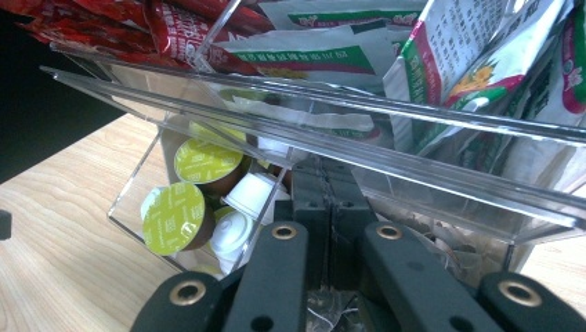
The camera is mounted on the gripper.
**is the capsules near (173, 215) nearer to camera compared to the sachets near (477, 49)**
No.

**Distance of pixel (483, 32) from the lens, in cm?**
Approx. 11.5 centimeters.

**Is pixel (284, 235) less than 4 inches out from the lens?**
Yes.

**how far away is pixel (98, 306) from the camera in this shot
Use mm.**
Approx. 265 millimeters.

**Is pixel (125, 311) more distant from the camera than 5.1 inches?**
Yes.

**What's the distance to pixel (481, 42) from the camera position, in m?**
Approx. 0.117 meters.

